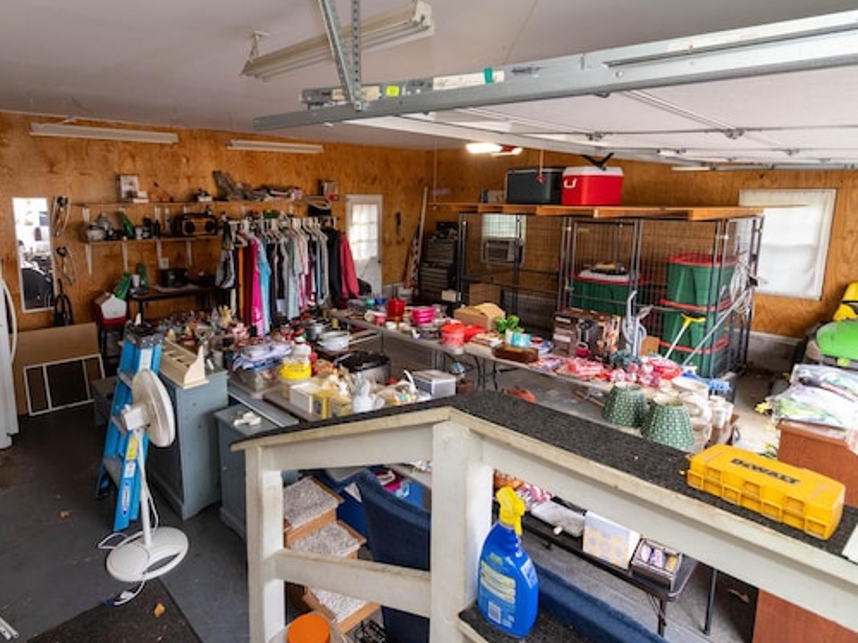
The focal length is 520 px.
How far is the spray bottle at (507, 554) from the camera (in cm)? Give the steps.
Edges: (512, 487), (505, 633)
True size ≈ 24.8 cm
Size in pixels = √((512 − 505)² + (633 − 487)²) = 146 px
Distance from the camera = focal length × true size / size in pixels = 520 × 24.8 / 146 = 88.3 cm
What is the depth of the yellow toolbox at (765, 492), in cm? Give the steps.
Edges: (692, 455), (842, 516)
True size ≈ 18.7 cm
Size in pixels = √((842 − 692)² + (516 − 455)²) = 162 px
Distance from the camera = focal length × true size / size in pixels = 520 × 18.7 / 162 = 60.0 cm
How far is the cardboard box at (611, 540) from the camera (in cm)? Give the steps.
Edges: (583, 528), (635, 551)
True size ≈ 21.8 cm
Size in pixels = √((635 − 583)² + (551 − 528)²) = 57 px
Distance from the camera = focal length × true size / size in pixels = 520 × 21.8 / 57 = 198.9 cm
